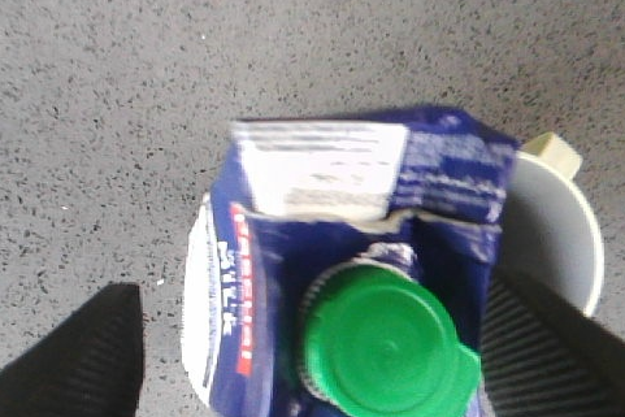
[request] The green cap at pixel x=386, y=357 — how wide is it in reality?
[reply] Approx. 4.2 cm
